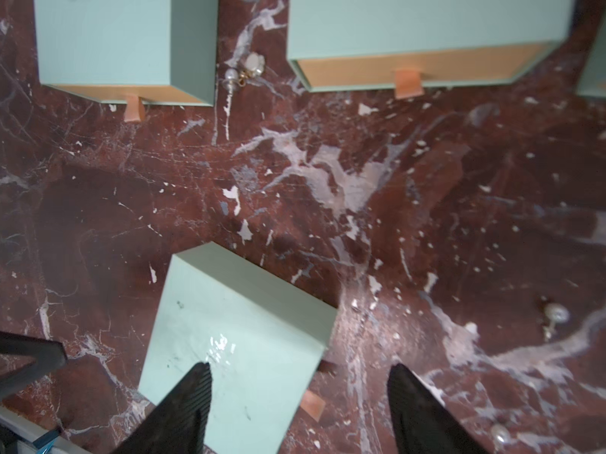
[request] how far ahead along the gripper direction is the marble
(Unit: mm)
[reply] 55 millimetres
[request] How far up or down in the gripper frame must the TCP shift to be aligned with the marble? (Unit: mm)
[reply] 39 millimetres up
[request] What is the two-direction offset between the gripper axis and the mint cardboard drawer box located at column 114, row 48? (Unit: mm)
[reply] 93 millimetres to the left, 106 millimetres up
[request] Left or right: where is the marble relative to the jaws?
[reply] Right
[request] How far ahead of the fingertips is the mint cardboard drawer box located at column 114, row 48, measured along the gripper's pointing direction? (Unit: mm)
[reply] 90 millimetres
